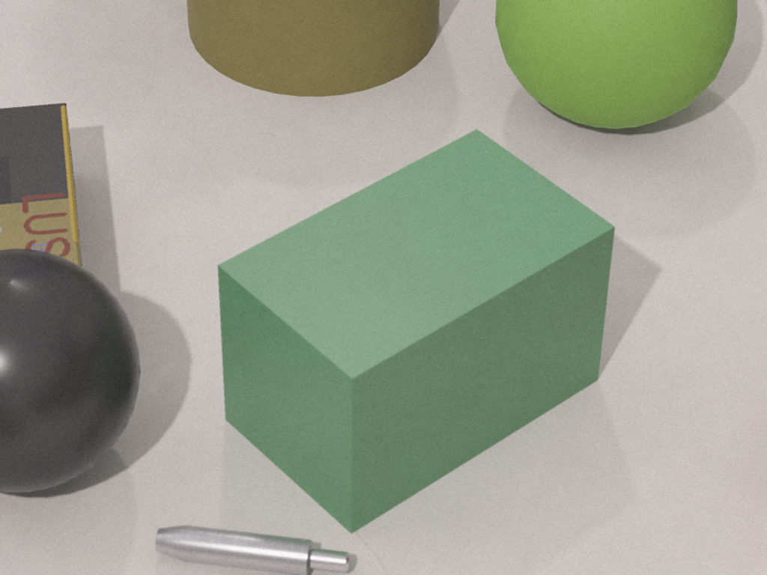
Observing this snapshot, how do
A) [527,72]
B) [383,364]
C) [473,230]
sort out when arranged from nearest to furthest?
[383,364] → [473,230] → [527,72]

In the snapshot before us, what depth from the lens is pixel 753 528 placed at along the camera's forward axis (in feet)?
1.973

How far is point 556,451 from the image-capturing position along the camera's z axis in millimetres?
623

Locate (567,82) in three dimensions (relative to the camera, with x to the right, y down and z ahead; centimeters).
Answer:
(5.9, -6.6, 69.9)

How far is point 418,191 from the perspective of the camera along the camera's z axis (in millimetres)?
615

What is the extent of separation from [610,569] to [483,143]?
0.130m

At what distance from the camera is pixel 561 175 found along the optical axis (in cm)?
71.6

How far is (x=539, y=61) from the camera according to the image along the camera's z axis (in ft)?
2.300

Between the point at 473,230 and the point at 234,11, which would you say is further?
the point at 234,11

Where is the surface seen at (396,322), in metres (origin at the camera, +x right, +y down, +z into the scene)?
(0.003, 0.009, 0.574)

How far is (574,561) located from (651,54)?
0.591 ft

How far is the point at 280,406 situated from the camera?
0.598 metres

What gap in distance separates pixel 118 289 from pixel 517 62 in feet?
0.497

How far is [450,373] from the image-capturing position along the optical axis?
0.588 m

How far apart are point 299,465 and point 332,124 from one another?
16.7 cm

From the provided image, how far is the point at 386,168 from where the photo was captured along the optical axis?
0.718 metres

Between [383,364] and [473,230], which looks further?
[473,230]
